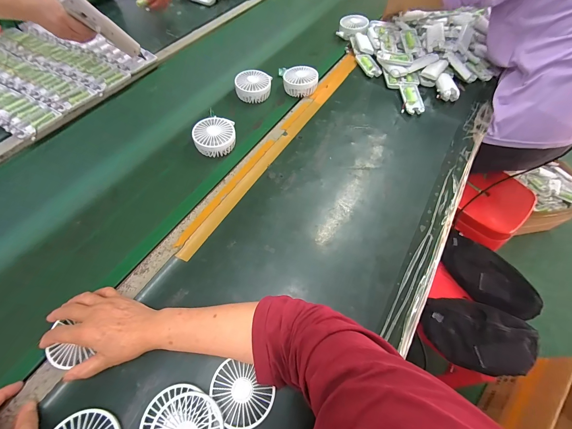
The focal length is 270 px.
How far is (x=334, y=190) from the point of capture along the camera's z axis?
0.550 meters

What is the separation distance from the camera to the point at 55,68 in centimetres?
70.0

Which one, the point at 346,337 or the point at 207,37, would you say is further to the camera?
the point at 207,37

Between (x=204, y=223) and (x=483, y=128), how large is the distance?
728mm

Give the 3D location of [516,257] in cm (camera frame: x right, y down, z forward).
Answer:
(118.2, 22.3, 136.4)

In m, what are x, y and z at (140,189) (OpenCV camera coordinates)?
(-0.298, -0.052, 0.543)

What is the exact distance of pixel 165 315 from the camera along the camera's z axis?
0.378 meters

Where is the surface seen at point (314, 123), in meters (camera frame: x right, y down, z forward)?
(0.070, -0.221, 0.645)

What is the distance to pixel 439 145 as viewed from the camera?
2.132ft

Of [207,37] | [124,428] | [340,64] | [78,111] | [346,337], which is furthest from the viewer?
[207,37]

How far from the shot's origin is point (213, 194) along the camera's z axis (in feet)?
1.732

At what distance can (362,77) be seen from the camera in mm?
751

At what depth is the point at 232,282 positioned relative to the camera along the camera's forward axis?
44.8cm

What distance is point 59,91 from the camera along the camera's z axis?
0.641 meters

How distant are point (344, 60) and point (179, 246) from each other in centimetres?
71.3

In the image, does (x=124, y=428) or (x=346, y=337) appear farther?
(x=124, y=428)

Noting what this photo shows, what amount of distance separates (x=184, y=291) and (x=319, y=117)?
49.7cm

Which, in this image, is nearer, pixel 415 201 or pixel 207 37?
pixel 415 201

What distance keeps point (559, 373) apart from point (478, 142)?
2.381 ft

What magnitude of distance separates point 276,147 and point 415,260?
1.200 ft

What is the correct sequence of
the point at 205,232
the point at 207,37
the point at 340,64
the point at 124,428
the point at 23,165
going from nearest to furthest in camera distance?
the point at 124,428 → the point at 205,232 → the point at 23,165 → the point at 340,64 → the point at 207,37

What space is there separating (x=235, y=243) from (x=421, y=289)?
336 mm

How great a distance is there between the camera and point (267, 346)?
0.344 m
